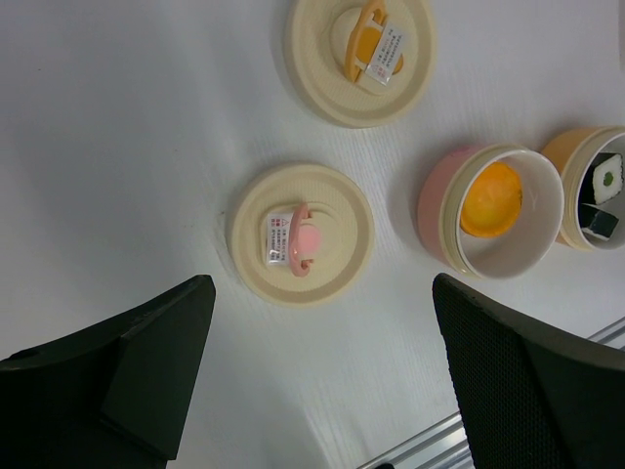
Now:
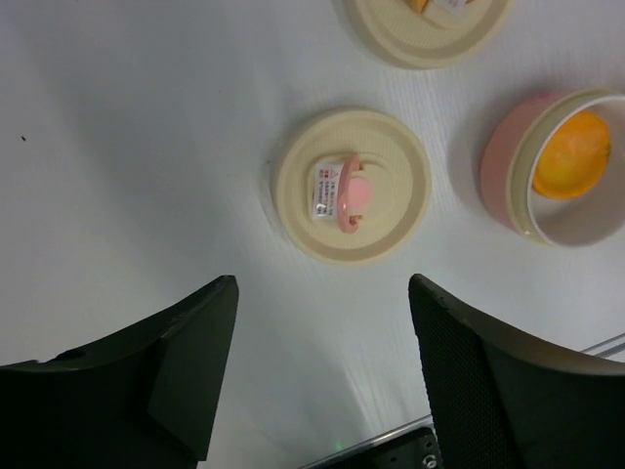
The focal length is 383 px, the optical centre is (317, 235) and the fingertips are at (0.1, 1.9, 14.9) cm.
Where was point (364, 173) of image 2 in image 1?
[313, 220]
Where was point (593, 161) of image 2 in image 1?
[509, 204]
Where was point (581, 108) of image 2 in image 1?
[494, 160]
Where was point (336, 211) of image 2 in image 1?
[288, 256]
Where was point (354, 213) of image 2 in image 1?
[305, 257]
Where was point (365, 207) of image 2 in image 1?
[315, 252]
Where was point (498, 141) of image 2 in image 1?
[429, 188]
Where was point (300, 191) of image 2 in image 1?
[254, 239]
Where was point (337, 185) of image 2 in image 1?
[288, 232]
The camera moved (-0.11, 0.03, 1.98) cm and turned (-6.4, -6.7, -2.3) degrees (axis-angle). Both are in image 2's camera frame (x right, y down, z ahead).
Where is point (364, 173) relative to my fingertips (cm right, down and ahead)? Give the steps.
Match in image 1: (313, 220)
Lens distortion: small
With the camera's turn undone = (313, 220) rotated by (6.4, 6.7, 2.3) degrees = (360, 177)
Shift in x = 360 − 364 = -4 px, too small to triangulate
Depth ≈ 27.1 cm
Right of the camera = (x − centre x) × depth ÷ focal length = (364 − 317) × 27.1 ÷ 383 = 3.3 cm
Down from the camera = (y − centre y) × depth ÷ focal length = (173 − 235) × 27.1 ÷ 383 = -4.4 cm
From the fingertips = (right, down, depth) − fingertips = (3.3, -4.4, 27.1) − (0.1, 1.9, 14.9) = (3.2, -6.3, 12.2) cm
Between the fingers? no
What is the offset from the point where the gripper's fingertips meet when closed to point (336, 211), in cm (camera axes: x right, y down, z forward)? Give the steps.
Match in image 1: (288, 256)
Lens distortion: small
With the camera's turn undone = (288, 256) rotated by (6.4, 6.7, 2.3) degrees = (333, 213)
Shift in x = 333 − 336 = -3 px, too small to triangulate
Depth ≈ 27.5 cm
Right of the camera = (x − centre x) × depth ÷ focal length = (336 − 317) × 27.5 ÷ 383 = 1.4 cm
Down from the camera = (y − centre y) × depth ÷ focal length = (211 − 235) × 27.5 ÷ 383 = -1.7 cm
From the fingertips = (right, down, depth) − fingertips = (1.4, -1.7, 27.5) − (0.1, 1.9, 14.9) = (1.3, -3.6, 12.6) cm
Between the fingers? no
